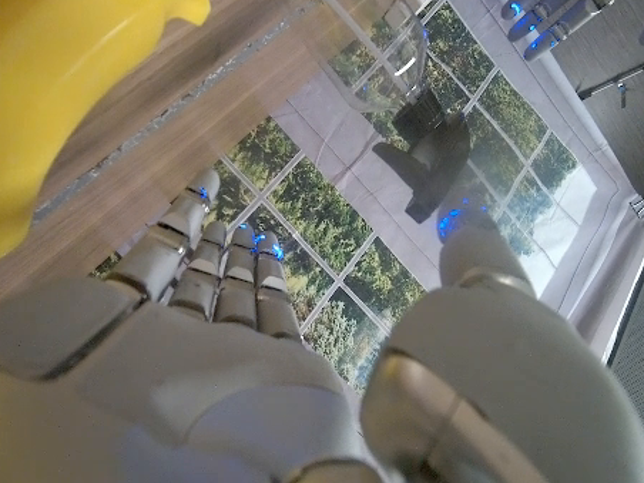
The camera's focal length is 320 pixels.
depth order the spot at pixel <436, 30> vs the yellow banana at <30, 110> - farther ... The spot at pixel <436, 30>.
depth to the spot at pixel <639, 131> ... 166.9 cm.
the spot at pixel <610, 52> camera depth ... 159.0 cm.
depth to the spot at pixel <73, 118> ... 10.9 cm.
